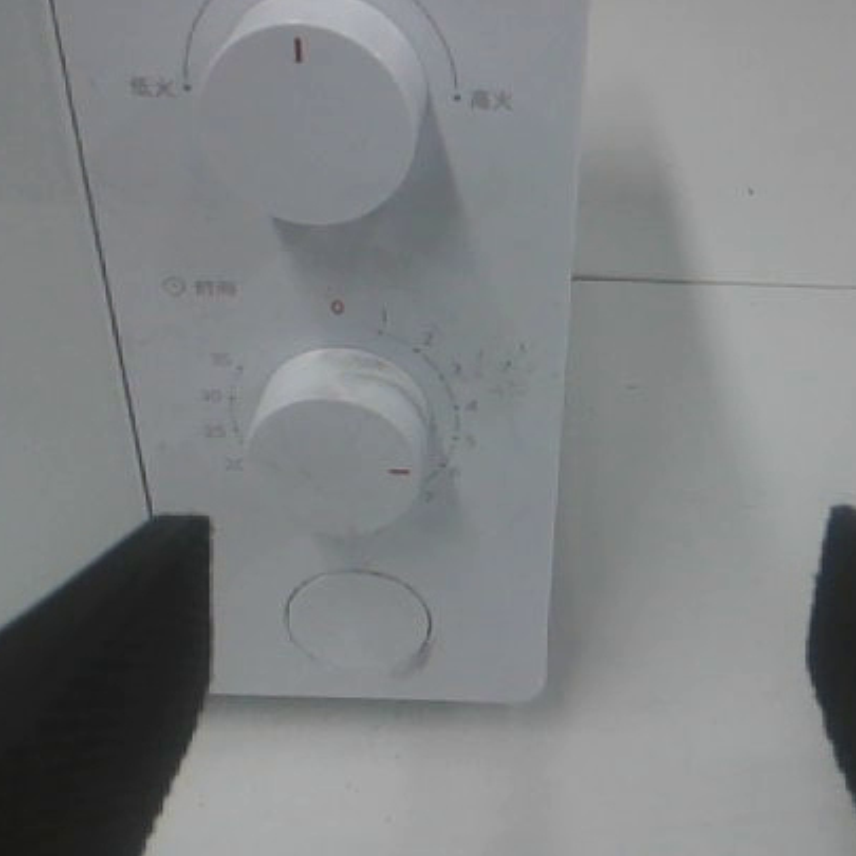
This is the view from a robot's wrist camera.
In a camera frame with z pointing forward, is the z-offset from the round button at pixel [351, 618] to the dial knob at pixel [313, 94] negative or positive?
negative
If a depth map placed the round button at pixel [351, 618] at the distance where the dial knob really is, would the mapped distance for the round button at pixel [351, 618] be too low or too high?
too low
